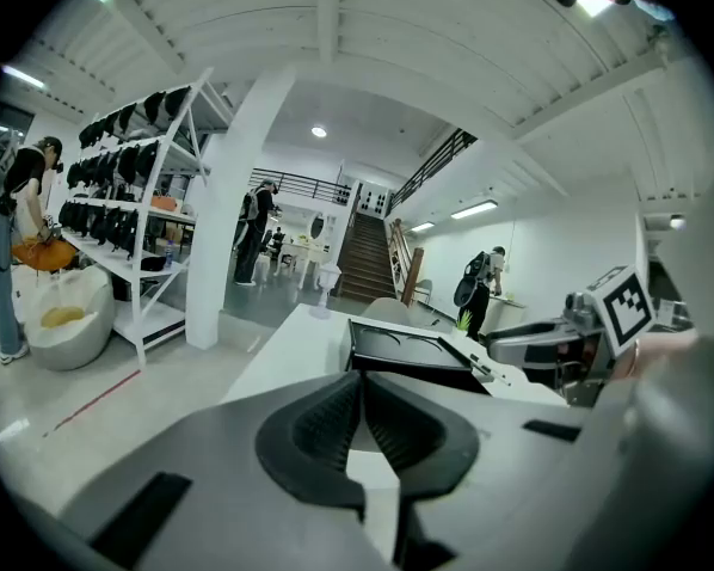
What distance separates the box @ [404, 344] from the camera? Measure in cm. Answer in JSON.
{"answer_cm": 35.9}
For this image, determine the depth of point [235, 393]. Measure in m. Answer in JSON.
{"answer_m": 0.201}
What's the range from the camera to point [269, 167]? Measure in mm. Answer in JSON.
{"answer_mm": 6002}
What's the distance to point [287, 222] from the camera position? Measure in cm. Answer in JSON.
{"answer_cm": 677.8}
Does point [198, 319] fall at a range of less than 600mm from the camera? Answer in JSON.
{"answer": false}
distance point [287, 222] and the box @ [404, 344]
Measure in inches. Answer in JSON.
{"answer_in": 296.4}
